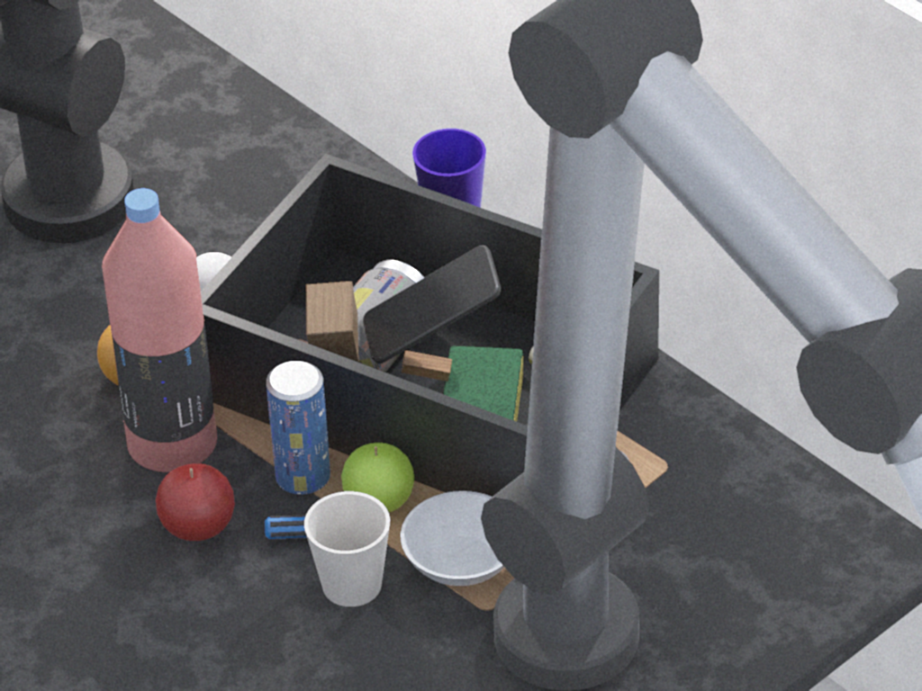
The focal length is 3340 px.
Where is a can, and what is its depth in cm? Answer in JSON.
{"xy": [298, 427], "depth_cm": 314.1}
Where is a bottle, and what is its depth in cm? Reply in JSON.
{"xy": [158, 339], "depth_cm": 311.6}
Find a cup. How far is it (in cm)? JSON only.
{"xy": [348, 545], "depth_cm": 312.7}
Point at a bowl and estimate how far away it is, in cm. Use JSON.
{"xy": [450, 539], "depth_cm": 315.4}
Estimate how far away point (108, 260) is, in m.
3.095
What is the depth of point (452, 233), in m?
3.351
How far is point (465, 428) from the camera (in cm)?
312.7
